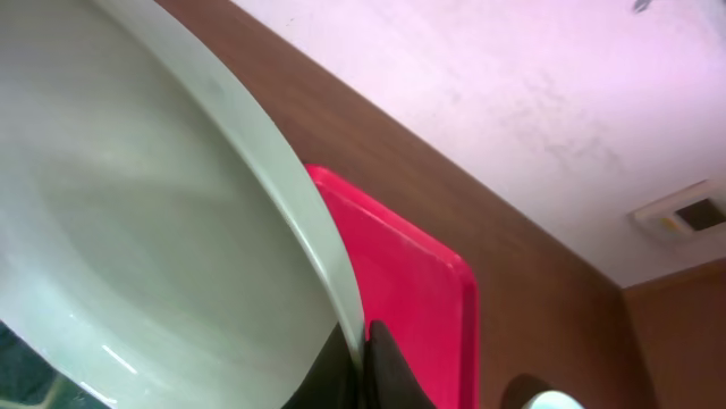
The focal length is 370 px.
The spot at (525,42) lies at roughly 510 millimetres from the camera.
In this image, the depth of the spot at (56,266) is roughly 153 millimetres.
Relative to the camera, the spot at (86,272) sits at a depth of 152 millimetres.
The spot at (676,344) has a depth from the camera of 721 millimetres.
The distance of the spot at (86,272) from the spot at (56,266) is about 13 millimetres.
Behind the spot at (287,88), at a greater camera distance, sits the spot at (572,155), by 107 millimetres.
